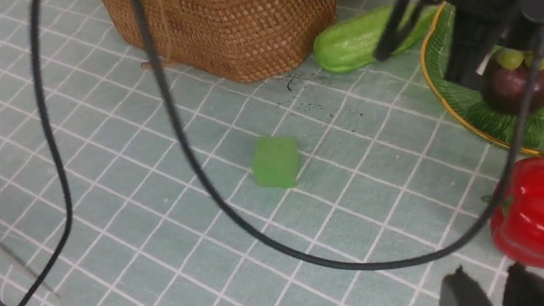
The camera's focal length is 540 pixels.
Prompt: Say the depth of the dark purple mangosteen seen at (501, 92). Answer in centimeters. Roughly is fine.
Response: I'd estimate 46 cm.

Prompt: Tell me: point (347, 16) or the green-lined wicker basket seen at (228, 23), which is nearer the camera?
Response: The green-lined wicker basket seen at (228, 23) is the nearer one.

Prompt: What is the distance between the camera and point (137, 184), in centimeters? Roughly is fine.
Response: Approximately 55 cm.

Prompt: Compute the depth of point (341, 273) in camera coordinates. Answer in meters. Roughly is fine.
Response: Maybe 0.45 m.

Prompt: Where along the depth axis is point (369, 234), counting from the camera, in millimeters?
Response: About 463 mm.

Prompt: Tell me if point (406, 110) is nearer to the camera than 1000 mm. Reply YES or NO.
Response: YES

